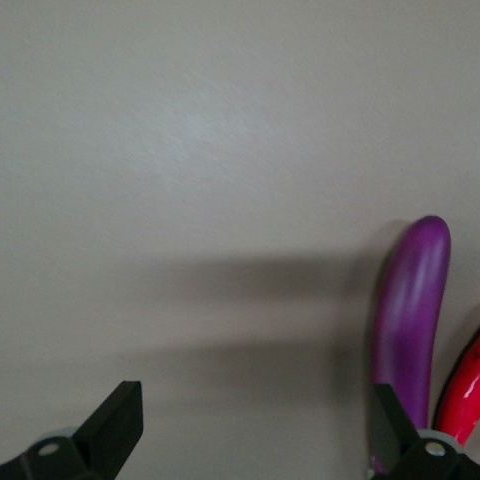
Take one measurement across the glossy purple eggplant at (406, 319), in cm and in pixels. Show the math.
Actual size ≈ 3.7 cm
Edge pixels: (376, 315), (436, 323)
Apparent size = √((436 - 376)² + (323 - 315)²) = 61 px
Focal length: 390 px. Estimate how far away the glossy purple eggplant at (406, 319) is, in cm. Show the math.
Distance = focal length × actual size / apparent size = 390 × 3.7 / 61 = 23.7 cm
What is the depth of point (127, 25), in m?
0.240
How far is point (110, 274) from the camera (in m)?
0.256
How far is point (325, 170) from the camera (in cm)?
25.9
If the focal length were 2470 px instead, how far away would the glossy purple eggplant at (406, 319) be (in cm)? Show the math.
Distance = focal length × actual size / apparent size = 2470 × 3.7 / 61 = 149.8 cm
